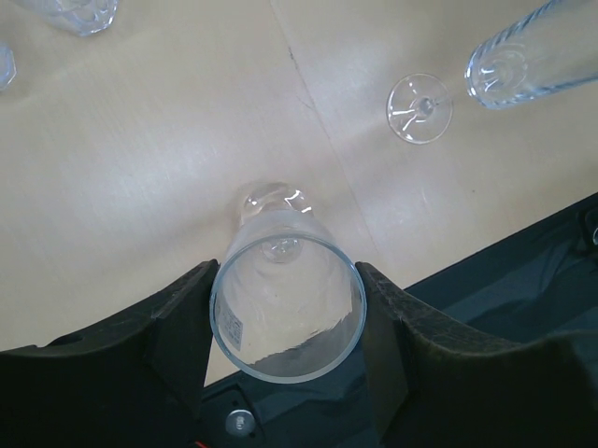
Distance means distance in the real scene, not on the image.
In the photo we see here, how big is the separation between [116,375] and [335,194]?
312mm

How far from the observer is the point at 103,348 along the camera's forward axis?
6.5 cm

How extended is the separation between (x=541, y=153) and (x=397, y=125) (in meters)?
0.17

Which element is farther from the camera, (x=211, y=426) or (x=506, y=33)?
(x=211, y=426)

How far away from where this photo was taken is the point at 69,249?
1.097 feet

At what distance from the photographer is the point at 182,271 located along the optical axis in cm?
35.1

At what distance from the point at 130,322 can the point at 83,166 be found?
299 millimetres

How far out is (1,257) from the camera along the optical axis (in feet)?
1.07

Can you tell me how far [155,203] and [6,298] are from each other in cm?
16.1

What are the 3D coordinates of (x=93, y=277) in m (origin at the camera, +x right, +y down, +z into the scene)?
(-0.195, 0.045, 0.340)

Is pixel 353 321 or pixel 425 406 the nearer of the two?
pixel 425 406

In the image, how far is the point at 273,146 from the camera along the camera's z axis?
1.145 feet

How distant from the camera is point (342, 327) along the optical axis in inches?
5.13

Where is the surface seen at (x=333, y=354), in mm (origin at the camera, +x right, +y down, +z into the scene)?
(11, 43, 126)

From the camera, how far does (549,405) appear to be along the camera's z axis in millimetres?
37

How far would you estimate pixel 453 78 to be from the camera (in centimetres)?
36.5

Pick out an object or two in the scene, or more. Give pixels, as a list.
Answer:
- upright stemmed glass (279, 245)
